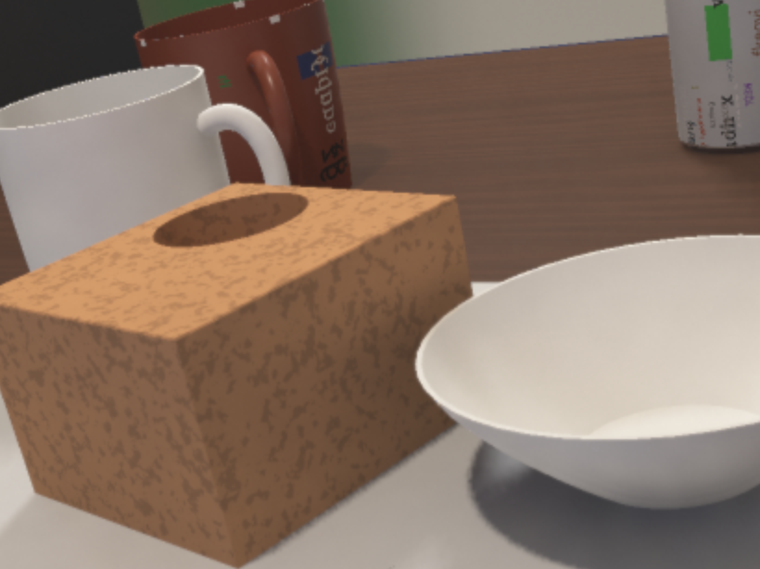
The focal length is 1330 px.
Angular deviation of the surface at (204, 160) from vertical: 0°
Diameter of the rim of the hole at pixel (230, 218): 5.0cm
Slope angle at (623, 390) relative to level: 41°
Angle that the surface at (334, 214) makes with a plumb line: 90°
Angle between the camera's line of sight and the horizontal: 19°
